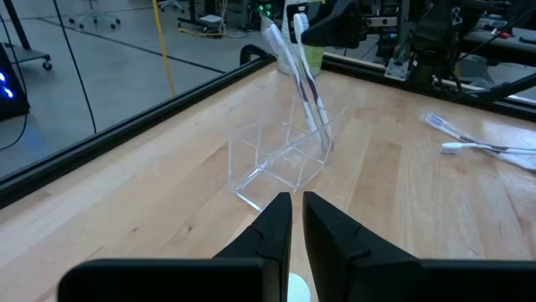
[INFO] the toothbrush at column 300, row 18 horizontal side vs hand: right
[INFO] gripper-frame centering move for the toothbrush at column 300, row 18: 2.4 cm right and 9.6 cm up
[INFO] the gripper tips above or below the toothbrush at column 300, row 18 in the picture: below
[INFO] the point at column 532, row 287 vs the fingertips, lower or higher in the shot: lower
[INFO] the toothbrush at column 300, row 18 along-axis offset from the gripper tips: 25.3 cm
